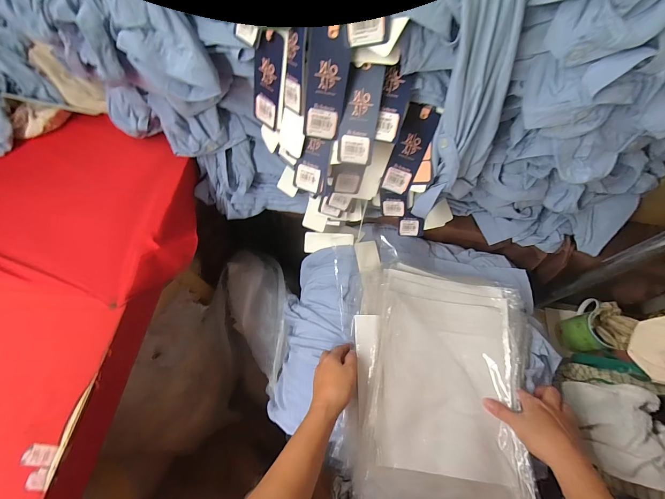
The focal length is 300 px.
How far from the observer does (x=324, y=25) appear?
0.310 metres

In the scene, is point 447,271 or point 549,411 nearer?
point 549,411

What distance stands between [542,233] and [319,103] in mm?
486

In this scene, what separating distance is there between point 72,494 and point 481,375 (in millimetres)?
567

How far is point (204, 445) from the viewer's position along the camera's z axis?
3.525ft

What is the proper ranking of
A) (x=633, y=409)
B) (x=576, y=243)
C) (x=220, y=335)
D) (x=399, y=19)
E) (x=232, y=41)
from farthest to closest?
(x=220, y=335) > (x=576, y=243) > (x=633, y=409) > (x=232, y=41) > (x=399, y=19)

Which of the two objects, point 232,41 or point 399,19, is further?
point 232,41

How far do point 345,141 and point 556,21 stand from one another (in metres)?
0.243

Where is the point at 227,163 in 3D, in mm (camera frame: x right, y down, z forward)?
(-190, -157, 544)

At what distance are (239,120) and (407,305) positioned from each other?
1.415 feet

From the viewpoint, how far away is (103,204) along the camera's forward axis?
466 millimetres

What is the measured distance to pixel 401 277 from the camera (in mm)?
542

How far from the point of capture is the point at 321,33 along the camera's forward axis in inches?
12.35

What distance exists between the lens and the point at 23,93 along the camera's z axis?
0.499m

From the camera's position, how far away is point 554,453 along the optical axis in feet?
1.159

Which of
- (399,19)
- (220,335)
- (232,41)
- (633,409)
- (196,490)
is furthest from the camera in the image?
(196,490)

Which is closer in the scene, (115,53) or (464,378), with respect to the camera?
(115,53)

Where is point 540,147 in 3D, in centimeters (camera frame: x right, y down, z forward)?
(28.1, -13.8, 40.4)

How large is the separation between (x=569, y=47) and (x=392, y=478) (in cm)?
54.4

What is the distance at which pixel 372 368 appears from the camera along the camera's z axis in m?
0.472

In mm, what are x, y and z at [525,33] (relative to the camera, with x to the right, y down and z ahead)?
(212, -237, 329)

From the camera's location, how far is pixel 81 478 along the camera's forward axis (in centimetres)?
36.6

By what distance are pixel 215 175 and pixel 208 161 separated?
0.095ft
